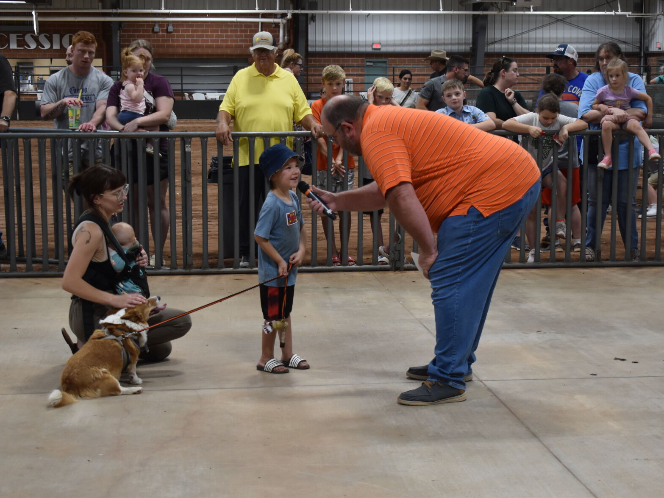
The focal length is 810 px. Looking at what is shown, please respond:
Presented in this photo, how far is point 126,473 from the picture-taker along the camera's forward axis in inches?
118

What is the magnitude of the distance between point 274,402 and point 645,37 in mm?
28011

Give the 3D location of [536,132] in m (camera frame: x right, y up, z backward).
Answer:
(1.73, 0.99, -6.84)

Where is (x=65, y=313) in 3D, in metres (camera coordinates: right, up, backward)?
(-1.80, -0.44, -5.49)

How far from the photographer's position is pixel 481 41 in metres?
26.7

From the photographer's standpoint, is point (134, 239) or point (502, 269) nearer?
point (134, 239)

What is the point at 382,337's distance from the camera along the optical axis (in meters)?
4.95

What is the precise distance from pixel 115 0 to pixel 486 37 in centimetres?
1212

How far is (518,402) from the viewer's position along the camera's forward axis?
3.79m

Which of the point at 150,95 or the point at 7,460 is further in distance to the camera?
the point at 150,95

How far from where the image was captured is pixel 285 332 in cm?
434

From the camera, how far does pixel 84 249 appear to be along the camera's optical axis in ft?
12.7

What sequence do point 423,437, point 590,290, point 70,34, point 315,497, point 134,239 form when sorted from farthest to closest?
point 70,34
point 590,290
point 134,239
point 423,437
point 315,497

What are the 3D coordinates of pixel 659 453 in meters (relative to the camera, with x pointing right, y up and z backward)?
(1.29, -0.80, -3.16)

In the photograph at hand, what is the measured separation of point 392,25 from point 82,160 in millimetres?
21945

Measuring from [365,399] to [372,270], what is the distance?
3.21 m

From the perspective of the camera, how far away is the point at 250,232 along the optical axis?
677 cm

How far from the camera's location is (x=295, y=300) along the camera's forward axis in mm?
5914

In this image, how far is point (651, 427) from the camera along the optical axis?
344 centimetres

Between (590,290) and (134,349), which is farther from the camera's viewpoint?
(590,290)

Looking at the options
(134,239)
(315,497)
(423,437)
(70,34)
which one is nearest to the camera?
(315,497)

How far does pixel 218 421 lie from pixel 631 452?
1.72 metres

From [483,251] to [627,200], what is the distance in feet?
13.0
